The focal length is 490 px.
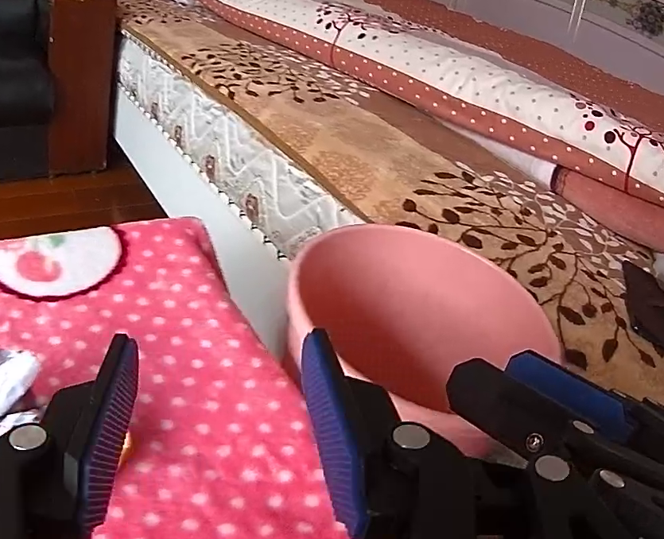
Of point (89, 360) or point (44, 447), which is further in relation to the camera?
point (89, 360)

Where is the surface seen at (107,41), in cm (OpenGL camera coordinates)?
(-58.6, 61.6, -111.8)

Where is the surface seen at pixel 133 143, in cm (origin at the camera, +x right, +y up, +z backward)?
(-52.9, 33.9, -121.1)

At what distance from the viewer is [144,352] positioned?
296mm

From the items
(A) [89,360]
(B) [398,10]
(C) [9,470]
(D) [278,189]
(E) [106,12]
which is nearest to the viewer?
(C) [9,470]

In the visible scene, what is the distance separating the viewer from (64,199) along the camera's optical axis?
120.2cm

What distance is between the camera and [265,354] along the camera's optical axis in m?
0.32

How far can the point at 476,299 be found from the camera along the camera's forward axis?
458mm

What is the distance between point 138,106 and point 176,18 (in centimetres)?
26.9

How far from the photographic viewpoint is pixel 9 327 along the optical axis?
0.882ft

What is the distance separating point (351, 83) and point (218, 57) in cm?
27.2

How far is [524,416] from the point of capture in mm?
134

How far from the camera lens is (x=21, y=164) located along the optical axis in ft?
3.78

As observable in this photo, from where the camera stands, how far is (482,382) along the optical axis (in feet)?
0.49

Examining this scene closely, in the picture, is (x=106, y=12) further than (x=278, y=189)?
Yes

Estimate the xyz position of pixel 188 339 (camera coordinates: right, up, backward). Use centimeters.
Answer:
(-9.4, -4.8, -31.4)

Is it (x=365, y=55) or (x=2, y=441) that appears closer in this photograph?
(x=2, y=441)

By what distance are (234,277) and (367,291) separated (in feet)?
1.56

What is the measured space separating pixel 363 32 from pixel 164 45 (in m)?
0.45

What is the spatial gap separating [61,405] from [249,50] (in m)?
1.01

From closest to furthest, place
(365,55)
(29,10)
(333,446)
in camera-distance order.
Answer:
(333,446)
(365,55)
(29,10)

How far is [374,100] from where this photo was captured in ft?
2.71

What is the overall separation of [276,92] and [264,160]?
0.12m
